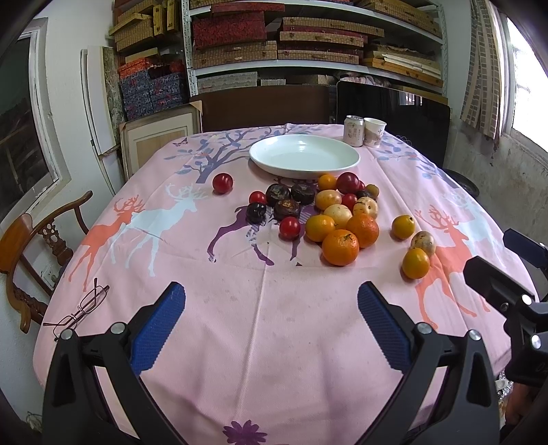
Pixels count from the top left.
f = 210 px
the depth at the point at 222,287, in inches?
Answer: Roughly 9.3 in from the viewpoint.
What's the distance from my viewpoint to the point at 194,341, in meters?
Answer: About 0.180 m.
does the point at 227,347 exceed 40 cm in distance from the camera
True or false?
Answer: false
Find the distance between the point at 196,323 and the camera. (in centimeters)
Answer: 19.7 cm from the camera.
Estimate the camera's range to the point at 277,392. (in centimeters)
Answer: The point at 277,392 sits about 14.0 cm away.
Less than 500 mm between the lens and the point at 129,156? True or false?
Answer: false
